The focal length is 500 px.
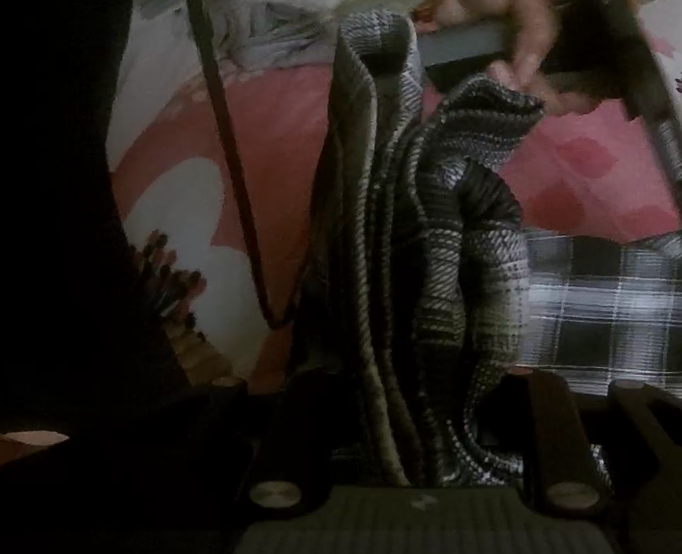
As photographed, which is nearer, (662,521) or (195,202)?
(662,521)

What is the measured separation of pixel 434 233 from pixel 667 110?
0.512ft

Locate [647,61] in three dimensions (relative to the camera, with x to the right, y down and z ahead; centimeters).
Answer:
(13.3, -9.5, 17.3)

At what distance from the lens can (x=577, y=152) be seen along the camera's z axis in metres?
0.364

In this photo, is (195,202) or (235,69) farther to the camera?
(235,69)

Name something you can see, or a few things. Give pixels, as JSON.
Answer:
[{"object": "plaid garment", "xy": [624, 312]}, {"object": "thin cable", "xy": [212, 83]}]

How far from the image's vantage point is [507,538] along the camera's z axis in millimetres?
48

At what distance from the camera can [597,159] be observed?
357 mm

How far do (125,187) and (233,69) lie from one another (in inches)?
6.57

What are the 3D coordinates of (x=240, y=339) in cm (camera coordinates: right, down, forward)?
(-6.9, 4.2, 33.3)

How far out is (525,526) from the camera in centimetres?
5.0

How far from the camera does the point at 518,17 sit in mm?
217

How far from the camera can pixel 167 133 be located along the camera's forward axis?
43.4 cm

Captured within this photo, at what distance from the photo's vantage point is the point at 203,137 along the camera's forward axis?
0.428 m

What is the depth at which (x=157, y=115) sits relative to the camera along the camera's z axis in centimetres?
44.4

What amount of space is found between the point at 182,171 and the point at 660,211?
395 mm

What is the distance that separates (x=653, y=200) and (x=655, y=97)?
0.184 m

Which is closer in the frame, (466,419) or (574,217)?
(466,419)
